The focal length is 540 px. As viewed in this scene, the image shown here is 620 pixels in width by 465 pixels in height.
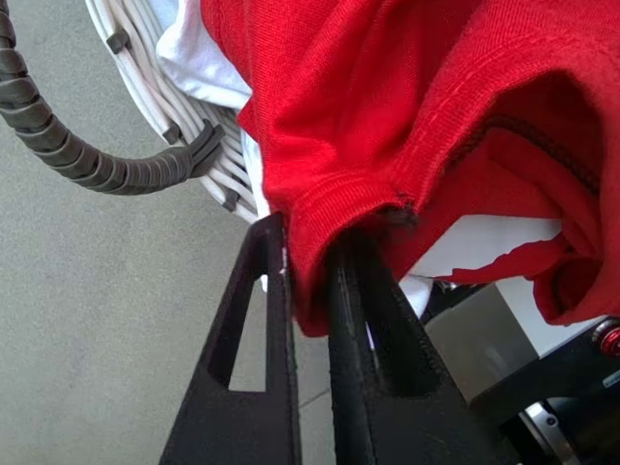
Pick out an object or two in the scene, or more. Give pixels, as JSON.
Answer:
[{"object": "basket wall", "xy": [141, 98]}]

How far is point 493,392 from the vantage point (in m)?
0.418

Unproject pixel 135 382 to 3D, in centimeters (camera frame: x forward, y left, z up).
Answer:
(63.2, 21.1, -18.1)

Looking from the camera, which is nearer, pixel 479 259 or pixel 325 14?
pixel 325 14

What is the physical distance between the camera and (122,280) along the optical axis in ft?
1.887

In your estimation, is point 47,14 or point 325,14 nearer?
point 325,14

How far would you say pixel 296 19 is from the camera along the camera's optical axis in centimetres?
14.2

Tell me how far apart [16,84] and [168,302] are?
487 millimetres

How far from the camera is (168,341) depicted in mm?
623

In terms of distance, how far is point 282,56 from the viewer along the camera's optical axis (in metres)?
0.142

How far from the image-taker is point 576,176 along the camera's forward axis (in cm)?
16.0

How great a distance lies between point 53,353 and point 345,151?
56.0cm

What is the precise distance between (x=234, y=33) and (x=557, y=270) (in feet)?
0.460

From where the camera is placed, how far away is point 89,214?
536mm

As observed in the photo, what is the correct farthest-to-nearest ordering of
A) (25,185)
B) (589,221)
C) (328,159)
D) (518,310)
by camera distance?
(25,185), (518,310), (589,221), (328,159)

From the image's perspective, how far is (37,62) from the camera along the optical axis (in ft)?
1.579

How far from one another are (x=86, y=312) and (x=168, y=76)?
44.8cm

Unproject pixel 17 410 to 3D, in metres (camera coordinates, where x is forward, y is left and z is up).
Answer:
(0.601, 0.345, -0.210)
